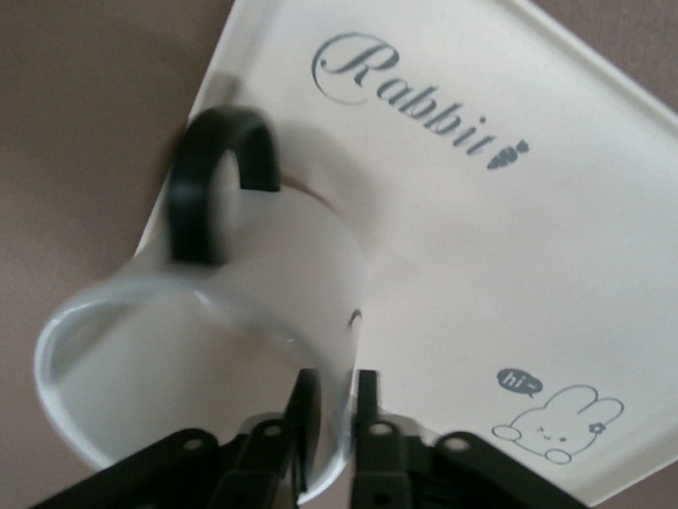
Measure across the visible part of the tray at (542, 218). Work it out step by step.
True size ≈ 17.9 cm
Edges: (359, 366), (599, 56)
Size in pixels = √((599 − 359)² + (366 − 56)²) = 392 px
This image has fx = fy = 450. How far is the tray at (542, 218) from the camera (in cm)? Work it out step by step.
Distance from the camera = focal length × true size / size in pixels = 450 × 17.9 / 392 = 20.5 cm
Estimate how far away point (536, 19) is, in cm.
15.1
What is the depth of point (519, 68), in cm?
15.9
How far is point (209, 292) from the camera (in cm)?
12.1
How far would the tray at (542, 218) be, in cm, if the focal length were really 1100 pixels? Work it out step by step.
Distance from the camera = focal length × true size / size in pixels = 1100 × 17.9 / 392 = 50.2 cm
